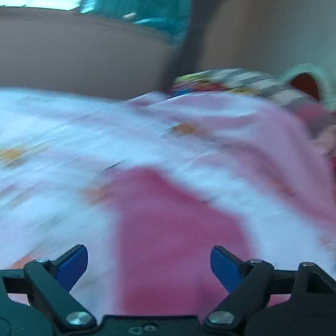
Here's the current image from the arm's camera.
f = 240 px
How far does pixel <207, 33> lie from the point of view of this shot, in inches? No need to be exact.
64 inches
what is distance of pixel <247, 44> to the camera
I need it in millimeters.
1617 millimeters
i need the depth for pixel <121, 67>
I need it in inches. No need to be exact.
62 inches
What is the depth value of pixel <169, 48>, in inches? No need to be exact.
64 inches
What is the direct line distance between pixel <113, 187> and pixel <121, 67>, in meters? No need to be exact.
1.42 meters
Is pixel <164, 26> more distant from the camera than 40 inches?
Yes
